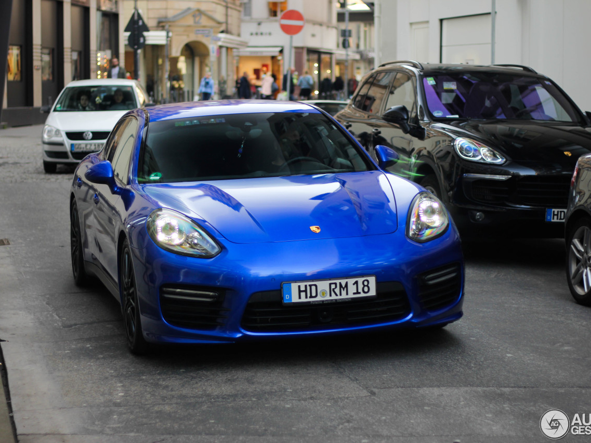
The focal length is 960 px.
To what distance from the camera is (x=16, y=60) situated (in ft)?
113

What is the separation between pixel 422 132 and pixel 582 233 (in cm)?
249

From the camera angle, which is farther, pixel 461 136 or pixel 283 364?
pixel 461 136

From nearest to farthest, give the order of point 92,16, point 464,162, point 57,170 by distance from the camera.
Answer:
point 464,162 → point 57,170 → point 92,16

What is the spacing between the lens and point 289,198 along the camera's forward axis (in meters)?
5.34

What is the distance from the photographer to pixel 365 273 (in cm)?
484

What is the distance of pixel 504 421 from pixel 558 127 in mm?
4954

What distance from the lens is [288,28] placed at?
19734mm

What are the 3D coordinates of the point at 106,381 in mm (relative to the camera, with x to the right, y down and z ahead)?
(-942, 799, 4774)

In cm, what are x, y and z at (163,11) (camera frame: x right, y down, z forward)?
(-877, -1395, 6359)

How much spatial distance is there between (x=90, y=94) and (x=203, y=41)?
48.0 meters

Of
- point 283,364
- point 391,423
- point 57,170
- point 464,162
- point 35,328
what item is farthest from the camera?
point 57,170

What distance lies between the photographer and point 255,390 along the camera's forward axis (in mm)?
4533

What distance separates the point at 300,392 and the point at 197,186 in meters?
1.61

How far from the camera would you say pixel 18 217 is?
11.3m

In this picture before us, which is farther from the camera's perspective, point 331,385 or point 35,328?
point 35,328

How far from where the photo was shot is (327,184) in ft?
18.5

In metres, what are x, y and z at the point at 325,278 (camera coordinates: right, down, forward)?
(0.15, 0.28, 4.78)

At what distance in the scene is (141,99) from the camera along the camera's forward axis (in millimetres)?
17826

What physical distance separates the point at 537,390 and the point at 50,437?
219 centimetres

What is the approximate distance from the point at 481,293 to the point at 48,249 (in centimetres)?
433

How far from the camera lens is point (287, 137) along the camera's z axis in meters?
6.17

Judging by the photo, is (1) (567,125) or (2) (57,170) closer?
(1) (567,125)
